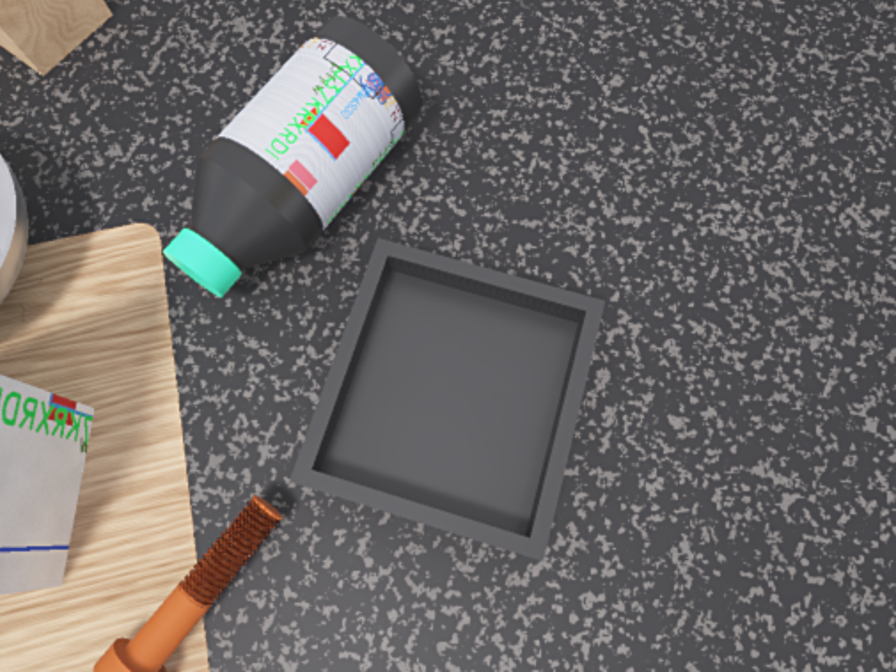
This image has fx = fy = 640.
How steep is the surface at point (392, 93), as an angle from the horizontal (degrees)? 56°
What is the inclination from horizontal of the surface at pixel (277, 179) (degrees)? 31°
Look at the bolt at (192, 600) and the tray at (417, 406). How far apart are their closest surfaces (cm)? 1.3cm
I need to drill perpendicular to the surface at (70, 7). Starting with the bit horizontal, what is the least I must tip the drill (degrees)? 0°
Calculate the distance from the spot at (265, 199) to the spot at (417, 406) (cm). 10.9cm
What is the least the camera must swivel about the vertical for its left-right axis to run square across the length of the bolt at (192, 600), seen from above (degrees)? 36°
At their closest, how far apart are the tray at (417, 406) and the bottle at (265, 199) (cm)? 2.2cm
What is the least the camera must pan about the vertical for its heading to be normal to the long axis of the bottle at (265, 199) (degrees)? 55°
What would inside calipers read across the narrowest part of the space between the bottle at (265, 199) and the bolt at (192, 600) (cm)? 8.5cm
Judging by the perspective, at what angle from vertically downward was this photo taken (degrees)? 17°
